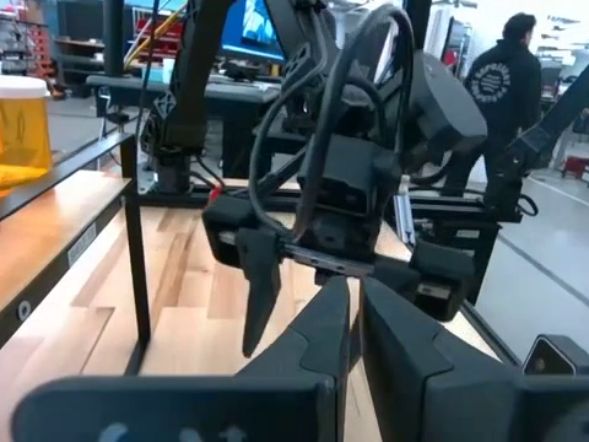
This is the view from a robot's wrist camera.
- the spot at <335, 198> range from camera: 25.3 centimetres
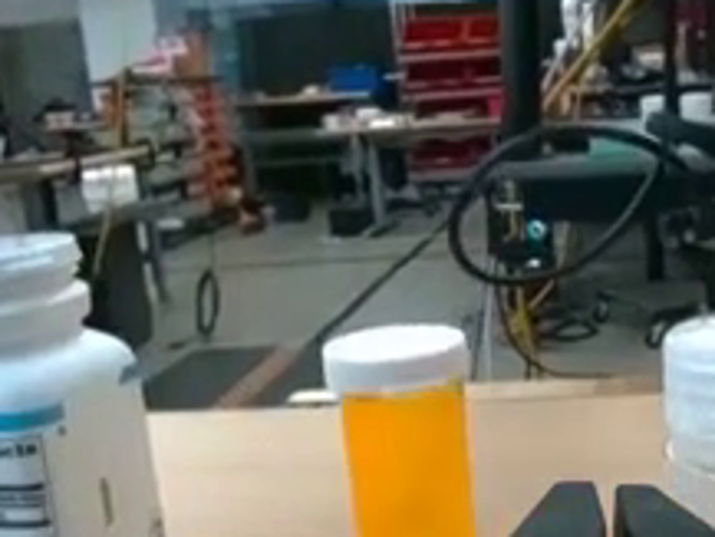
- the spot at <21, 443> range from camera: 20.4 centimetres
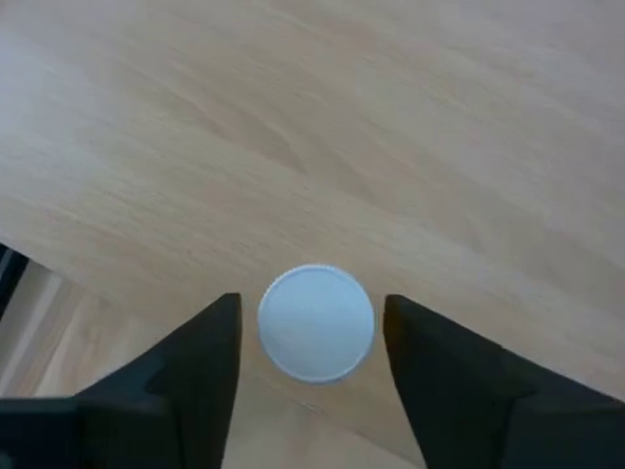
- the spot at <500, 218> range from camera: 15.2 centimetres
